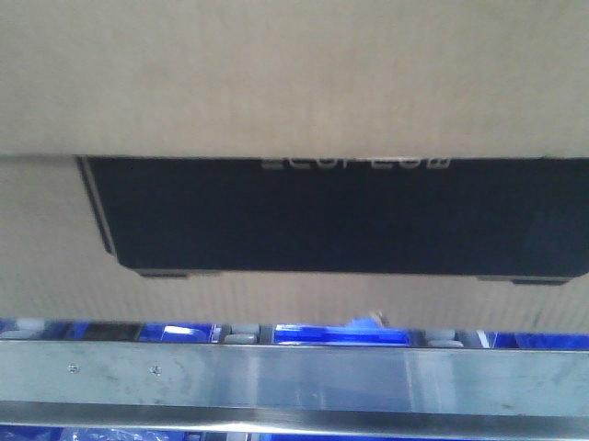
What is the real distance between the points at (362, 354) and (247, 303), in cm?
9.0
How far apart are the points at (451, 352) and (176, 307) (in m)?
0.175
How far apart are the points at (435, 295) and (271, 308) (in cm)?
9.1
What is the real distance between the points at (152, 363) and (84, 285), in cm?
8.8
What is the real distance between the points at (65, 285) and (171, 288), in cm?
6.0
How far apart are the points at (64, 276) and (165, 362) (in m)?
0.098
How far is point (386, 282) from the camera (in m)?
0.240
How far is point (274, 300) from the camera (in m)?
0.253
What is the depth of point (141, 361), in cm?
31.0
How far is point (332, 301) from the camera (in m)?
0.251
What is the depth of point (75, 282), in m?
0.252
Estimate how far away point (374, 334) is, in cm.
81.7
